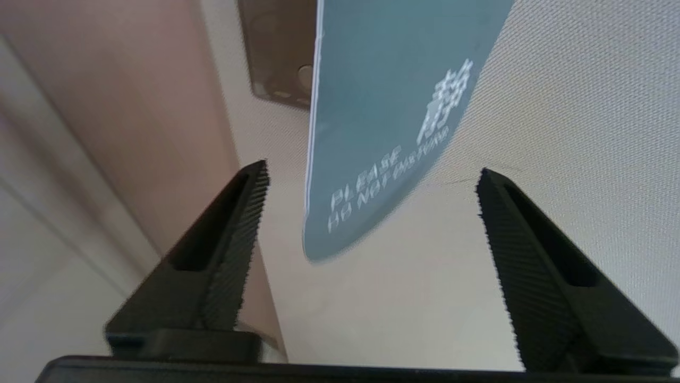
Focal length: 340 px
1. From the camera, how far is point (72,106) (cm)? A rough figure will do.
Looks like 40 cm.
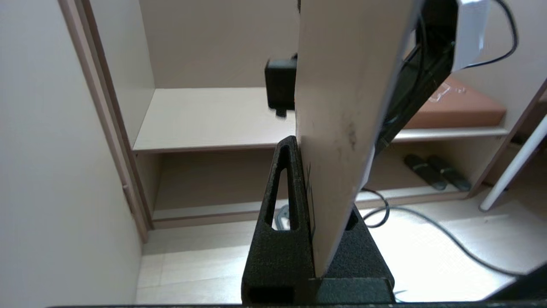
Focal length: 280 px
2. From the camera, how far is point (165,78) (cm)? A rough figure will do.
Looks like 121 cm.
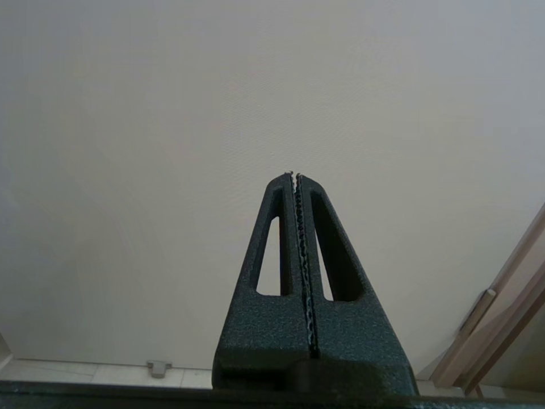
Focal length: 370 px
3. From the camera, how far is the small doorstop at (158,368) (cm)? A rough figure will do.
Looks like 77 cm.
